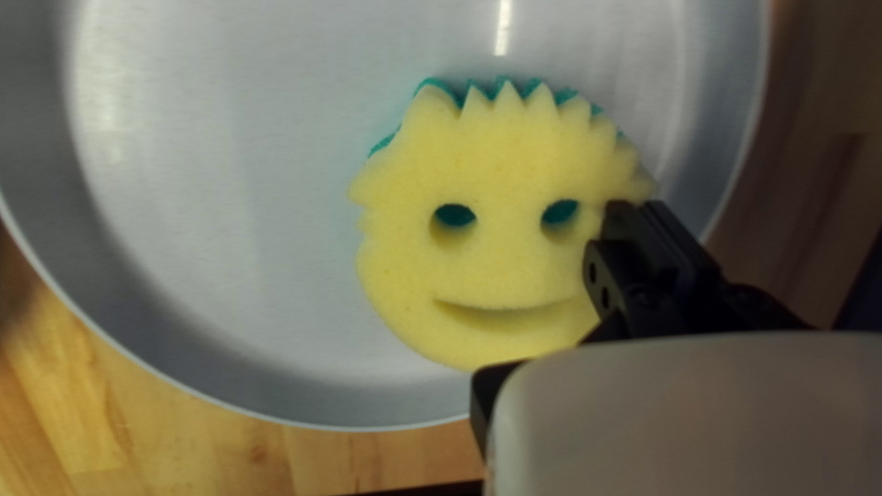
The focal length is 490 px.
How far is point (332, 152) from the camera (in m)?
0.179
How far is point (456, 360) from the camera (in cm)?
17.1
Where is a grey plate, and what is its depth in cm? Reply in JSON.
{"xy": [200, 110], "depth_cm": 16.6}
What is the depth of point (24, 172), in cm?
14.9
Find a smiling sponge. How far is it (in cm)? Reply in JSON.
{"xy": [482, 188], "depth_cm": 14.8}
